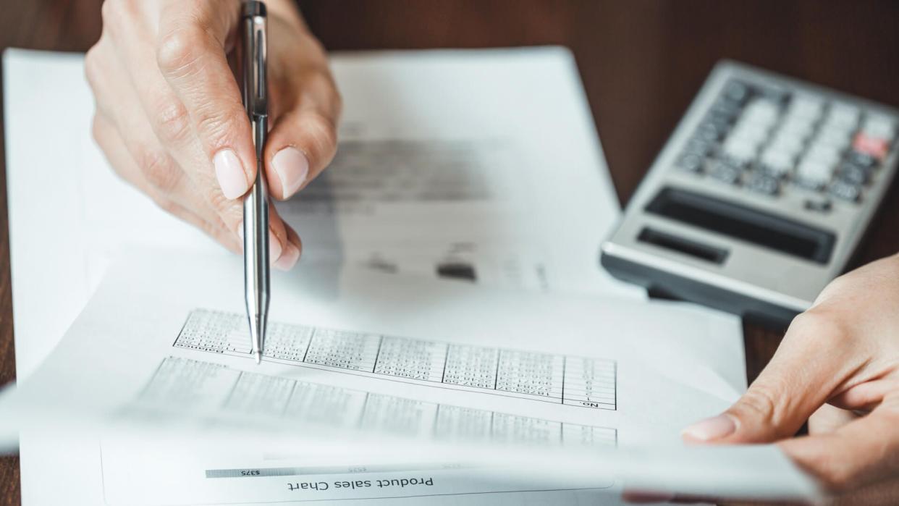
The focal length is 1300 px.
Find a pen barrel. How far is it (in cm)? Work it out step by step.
Location: (256, 242)
Edge pixels: (255, 346), (258, 118)
Span in pixels = sqrt((258 - 255)^2 + (346 - 118)^2) = 228 px
Physical span: about 8.2 cm
Distance from the camera = focal length * physical span / span in pixels = 1300 * 8.2 / 228 = 46.8 cm
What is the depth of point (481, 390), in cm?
46.0
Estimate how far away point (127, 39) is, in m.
0.51
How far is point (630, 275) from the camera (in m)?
0.55
